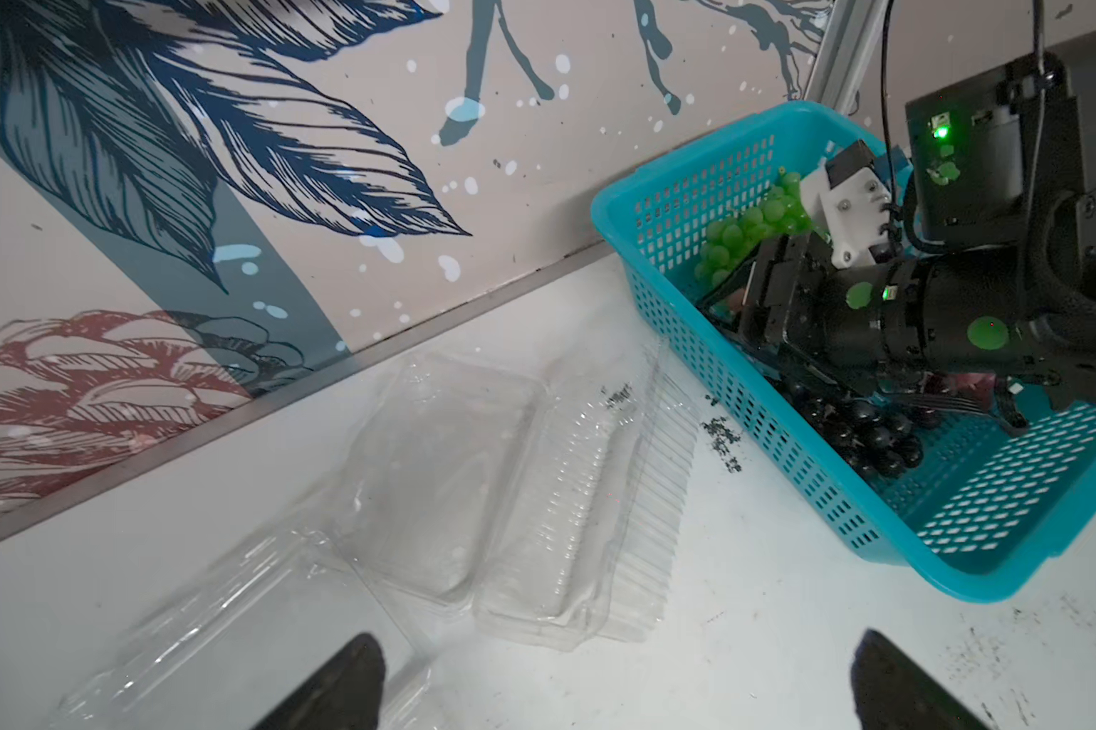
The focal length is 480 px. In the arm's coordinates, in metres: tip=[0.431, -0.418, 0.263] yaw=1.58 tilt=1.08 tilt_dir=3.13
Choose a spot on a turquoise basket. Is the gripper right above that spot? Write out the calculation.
Turquoise basket: at (999, 499)
Going straight down, the gripper lands at: (607, 713)
Error right in the picture ≈ 0.248 m
Error up in the picture ≈ 0.103 m
Picture right, in the arm's axes = (cos(yaw), sin(yaw)) = (cos(1.58), sin(1.58)) = (-0.009, 1.000)
Picture up, in the arm's axes = (-sin(yaw), cos(yaw)) = (-1.000, -0.009)
Move = error right · picture right + error up · picture up = 0.248 · (-0.009, 1.000) + 0.103 · (-1.000, -0.009) = (-0.105, 0.247) m
Target = tip + move = (0.431, -0.418) + (-0.105, 0.247) = (0.326, -0.171) m
Distance to move = √((-0.105)² + 0.247²) = 0.268 m
Lined up (within 0.02 m)? 0.268 ≥ 0.02, so no
